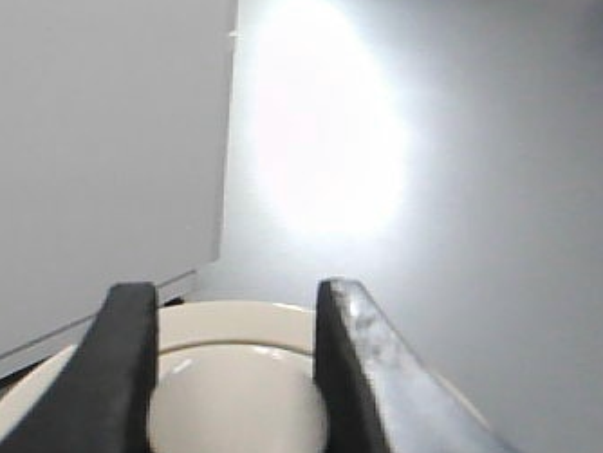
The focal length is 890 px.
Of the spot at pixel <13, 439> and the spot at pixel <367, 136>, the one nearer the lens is the spot at pixel <13, 439>.
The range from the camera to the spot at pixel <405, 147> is 2.47 metres.
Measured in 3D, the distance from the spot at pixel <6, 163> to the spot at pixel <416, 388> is 1.29 metres.
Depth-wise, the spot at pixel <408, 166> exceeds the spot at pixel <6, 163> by 1.07 metres.
